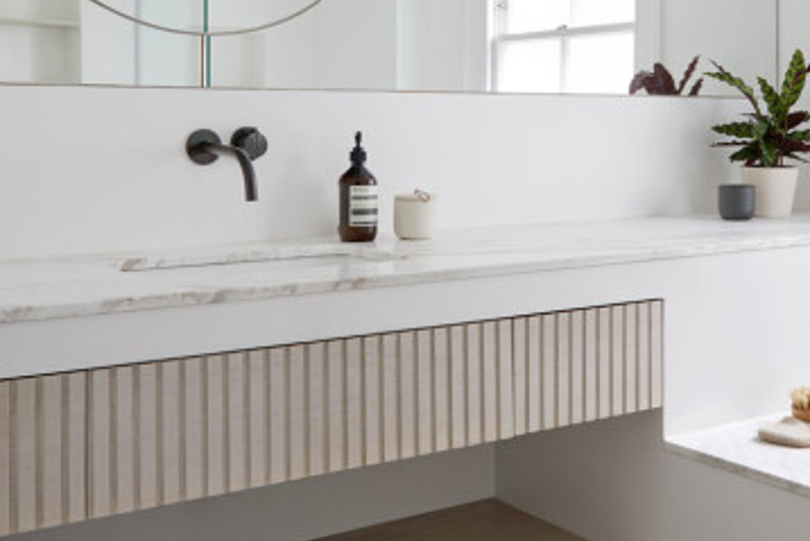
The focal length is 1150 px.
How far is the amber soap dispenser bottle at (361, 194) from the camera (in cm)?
204.9
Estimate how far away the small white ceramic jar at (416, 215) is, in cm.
211.1
